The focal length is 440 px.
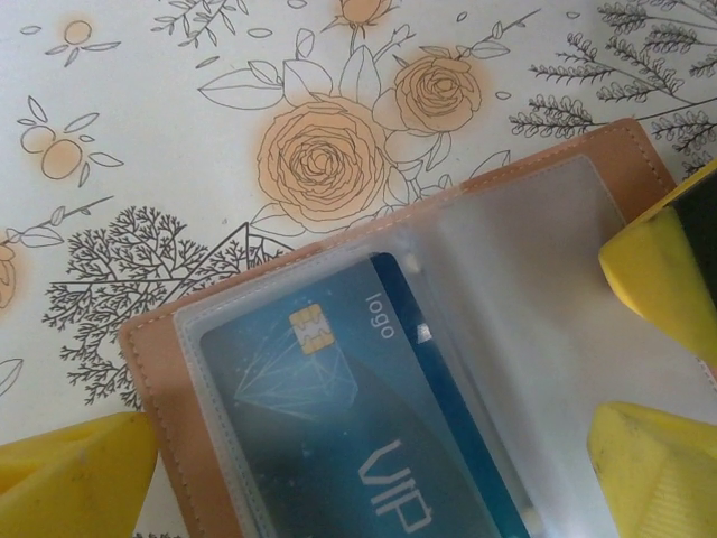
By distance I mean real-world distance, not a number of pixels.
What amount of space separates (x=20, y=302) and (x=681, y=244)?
162mm

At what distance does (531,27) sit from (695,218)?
0.298 ft

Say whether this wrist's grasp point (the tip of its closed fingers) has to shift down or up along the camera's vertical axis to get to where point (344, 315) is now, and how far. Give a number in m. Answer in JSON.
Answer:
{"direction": "up", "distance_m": 0.023}

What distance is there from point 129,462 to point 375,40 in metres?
0.132

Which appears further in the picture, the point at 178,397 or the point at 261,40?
the point at 261,40

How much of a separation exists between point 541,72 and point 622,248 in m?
0.068

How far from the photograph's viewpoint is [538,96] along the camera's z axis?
13.5 centimetres

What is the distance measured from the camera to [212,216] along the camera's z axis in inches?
4.98

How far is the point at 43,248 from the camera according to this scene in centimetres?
12.4

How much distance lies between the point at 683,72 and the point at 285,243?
136 mm

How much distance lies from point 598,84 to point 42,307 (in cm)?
17.9

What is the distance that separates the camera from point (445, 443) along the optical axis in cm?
10.7

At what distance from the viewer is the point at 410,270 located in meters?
0.124

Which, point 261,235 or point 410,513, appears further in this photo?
point 261,235

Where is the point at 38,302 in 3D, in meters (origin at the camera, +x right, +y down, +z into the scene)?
(-0.091, 0.009, 0.122)

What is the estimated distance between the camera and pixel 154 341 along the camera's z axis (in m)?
0.120

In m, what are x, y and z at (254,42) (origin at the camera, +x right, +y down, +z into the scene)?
(-0.034, -0.072, 0.137)

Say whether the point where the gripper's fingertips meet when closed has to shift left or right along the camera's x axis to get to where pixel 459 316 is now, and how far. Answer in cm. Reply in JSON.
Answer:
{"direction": "right", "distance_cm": 2.6}

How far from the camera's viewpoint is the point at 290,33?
137 mm

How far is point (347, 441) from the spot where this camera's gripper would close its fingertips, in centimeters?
1.5

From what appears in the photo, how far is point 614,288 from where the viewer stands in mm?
113

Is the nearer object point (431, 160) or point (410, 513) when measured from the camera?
point (410, 513)

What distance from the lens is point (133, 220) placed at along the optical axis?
12.6 cm

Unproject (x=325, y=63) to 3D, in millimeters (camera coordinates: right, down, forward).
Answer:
(-12, -64, 136)

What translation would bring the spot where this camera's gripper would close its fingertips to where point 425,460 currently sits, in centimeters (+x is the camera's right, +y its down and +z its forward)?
(1.4, 1.2, 1.2)
